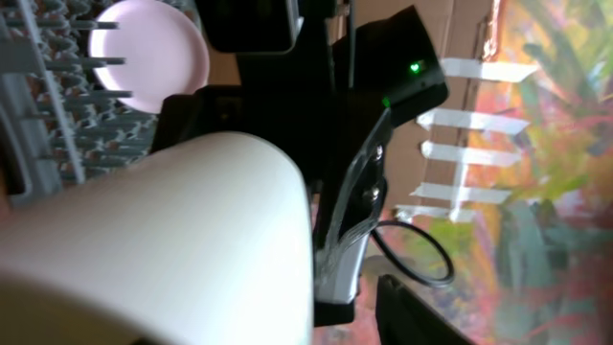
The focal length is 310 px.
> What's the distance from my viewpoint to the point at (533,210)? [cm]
The point at (533,210) sits about 102 centimetres away.
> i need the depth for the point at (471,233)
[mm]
Around 1058 millimetres.
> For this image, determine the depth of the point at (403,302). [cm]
That's 7 centimetres.
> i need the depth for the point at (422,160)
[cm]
Looks like 99 centimetres.
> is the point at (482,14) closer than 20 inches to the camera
no
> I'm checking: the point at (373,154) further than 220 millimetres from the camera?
no
